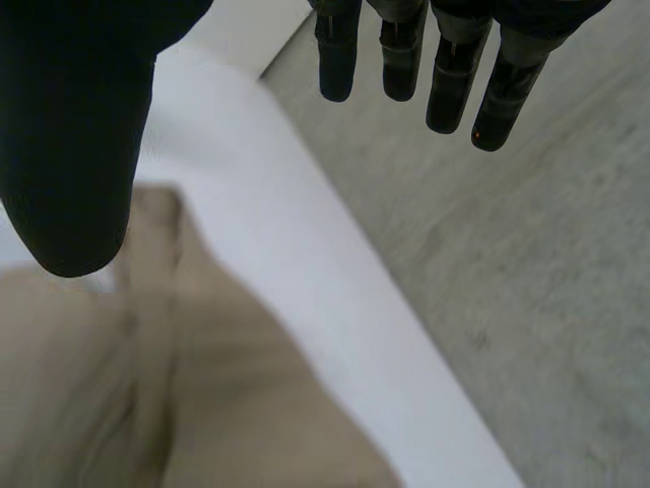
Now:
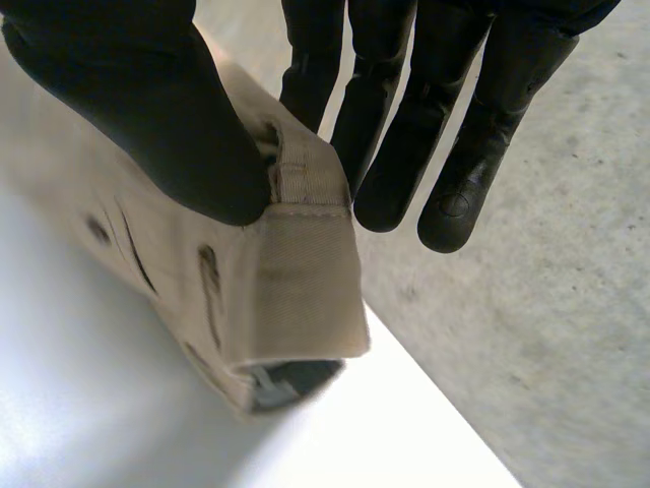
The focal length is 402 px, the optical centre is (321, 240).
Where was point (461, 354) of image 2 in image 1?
[530, 414]
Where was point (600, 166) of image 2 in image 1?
out of view
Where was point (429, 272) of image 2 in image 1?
[504, 321]
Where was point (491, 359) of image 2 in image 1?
[564, 426]
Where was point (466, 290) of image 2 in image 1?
[544, 346]
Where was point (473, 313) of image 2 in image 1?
[549, 372]
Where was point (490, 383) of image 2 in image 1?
[560, 453]
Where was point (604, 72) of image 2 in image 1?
out of view
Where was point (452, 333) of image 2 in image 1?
[522, 390]
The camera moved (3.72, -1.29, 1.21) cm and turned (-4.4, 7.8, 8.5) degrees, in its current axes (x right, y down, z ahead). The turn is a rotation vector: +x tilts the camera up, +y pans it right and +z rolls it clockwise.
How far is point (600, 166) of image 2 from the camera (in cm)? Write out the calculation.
Same point in image 1: out of view, so can't triangulate
Depth by eye ≈ 54.7 cm
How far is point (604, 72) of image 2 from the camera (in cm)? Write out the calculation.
Same point in image 1: out of view, so can't triangulate
Depth by eye ≈ 54.0 cm
